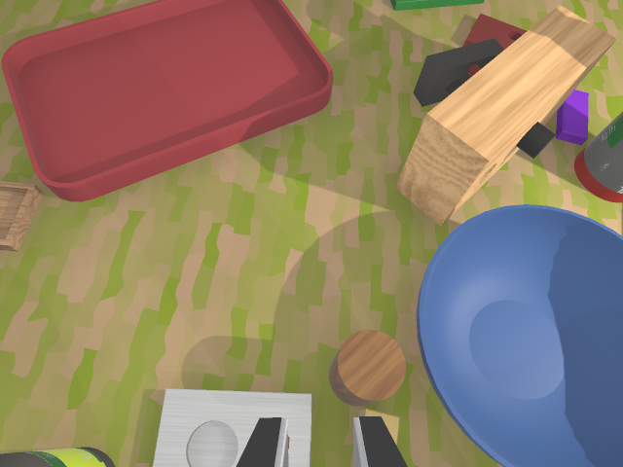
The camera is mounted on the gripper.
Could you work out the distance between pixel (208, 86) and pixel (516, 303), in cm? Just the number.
35

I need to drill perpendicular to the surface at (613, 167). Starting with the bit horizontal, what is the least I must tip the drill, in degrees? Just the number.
0

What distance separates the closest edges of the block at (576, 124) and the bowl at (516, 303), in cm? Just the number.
14

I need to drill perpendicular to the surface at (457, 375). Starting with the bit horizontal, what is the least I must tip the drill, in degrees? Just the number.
57

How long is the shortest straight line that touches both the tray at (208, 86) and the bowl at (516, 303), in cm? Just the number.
19

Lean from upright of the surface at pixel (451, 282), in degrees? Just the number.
47

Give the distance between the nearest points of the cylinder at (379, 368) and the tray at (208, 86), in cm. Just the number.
22

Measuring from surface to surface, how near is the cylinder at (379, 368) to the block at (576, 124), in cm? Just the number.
29

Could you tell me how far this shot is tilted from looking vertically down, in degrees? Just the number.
26

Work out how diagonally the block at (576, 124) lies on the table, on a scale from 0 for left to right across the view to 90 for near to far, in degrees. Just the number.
73

